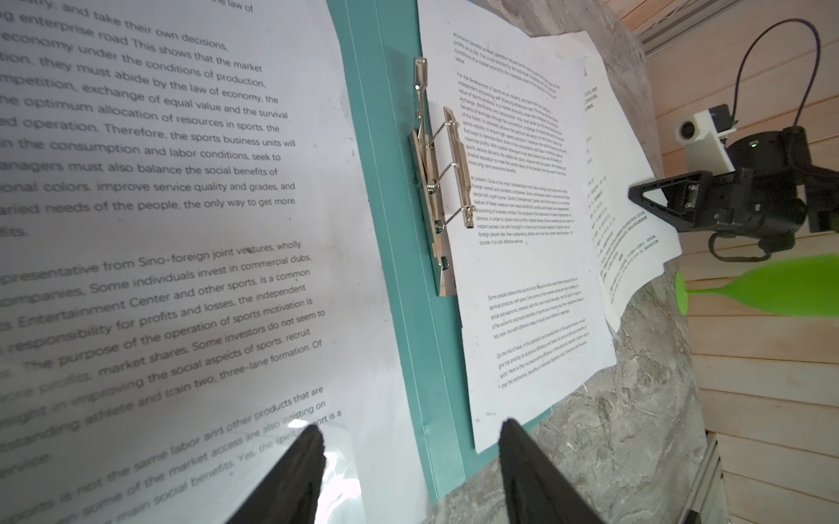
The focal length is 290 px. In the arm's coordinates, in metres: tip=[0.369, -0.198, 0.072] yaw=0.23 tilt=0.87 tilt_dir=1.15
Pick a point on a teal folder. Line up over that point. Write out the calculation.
Teal folder: pixel (377, 28)
Where the gripper would land: (339, 404)
Offset right in the picture ~ 0.012 m
Offset up in the picture ~ 0.200 m
Picture right, in the arm's axes = (cos(yaw), sin(yaw)) = (cos(0.23), sin(0.23)) = (0.974, 0.228)
Picture up, in the arm's axes = (-sin(yaw), cos(yaw)) = (-0.228, 0.974)
Move = offset right * picture right + offset up * picture up = 0.012 * (0.974, 0.228) + 0.200 * (-0.228, 0.974) = (-0.034, 0.198) m
Goal = tip + move = (0.369, -0.198) + (-0.034, 0.198) = (0.335, 0.000) m
Length of the move = sqrt((-0.034)**2 + 0.198**2) = 0.201 m
Lined up before the move (within 0.02 m)? 0.201 >= 0.02, so no
